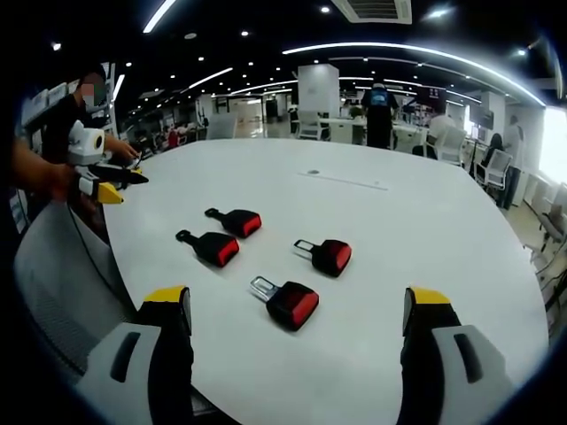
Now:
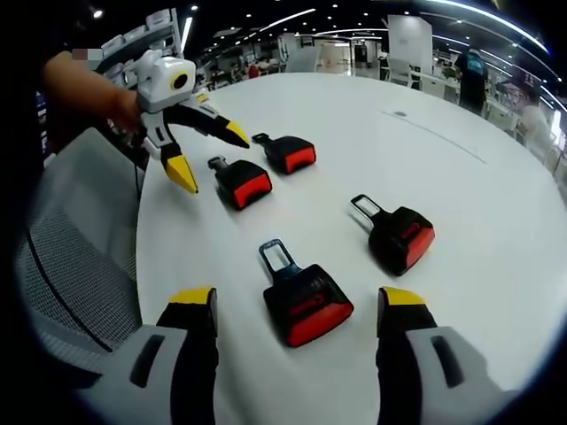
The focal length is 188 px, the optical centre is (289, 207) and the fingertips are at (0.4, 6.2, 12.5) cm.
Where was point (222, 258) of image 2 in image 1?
[223, 299]
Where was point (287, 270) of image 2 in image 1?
[272, 290]
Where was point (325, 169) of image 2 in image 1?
[270, 227]
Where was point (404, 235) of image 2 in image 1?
[333, 253]
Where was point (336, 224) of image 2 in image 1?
[288, 260]
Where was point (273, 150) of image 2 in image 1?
[229, 222]
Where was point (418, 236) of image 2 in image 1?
[341, 252]
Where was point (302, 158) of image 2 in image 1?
[253, 225]
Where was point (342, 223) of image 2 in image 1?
[292, 259]
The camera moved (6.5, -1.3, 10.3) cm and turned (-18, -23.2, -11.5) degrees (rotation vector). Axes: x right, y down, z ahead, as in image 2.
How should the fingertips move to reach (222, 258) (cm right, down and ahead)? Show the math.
Match in image 1: (223, 299)
Lens distortion: too large to triangulate
Depth ~ 18.2 cm
Right of the camera ~ -6.9 cm
Down from the camera ~ 5.2 cm
From the fingertips = (right, down, depth) - fingertips = (-6.9, 5.2, 18.2) - (0.4, 6.2, 12.5) = (-7.3, -1.0, 5.7) cm
Would the fingertips close on that exact spot? no
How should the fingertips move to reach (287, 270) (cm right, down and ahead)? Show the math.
Match in image 1: (272, 290)
Lens distortion: small
With the camera's turn undone = (272, 290) rotated by (18, 23.2, 11.5) degrees = (338, 230)
Parallax in x = 338 - 287 = 51 px
Pixels from centre = 338 - 289 = 49 px
Depth = (focal length * move right - pixels from centre * move ahead) / parallax = (188 * 6.5 - 49 * 10.3) / 51 = (1222 - 504.7) / 51 = 717.3 / 51 = 14.1 cm
Right of the camera ~ -0.2 cm
Down from the camera ~ 4.9 cm
From the fingertips = (right, down, depth) - fingertips = (-0.2, 4.9, 14.1) - (0.4, 6.2, 12.5) = (-0.6, -1.3, 1.6) cm
Would the fingertips close on that exact spot? maybe
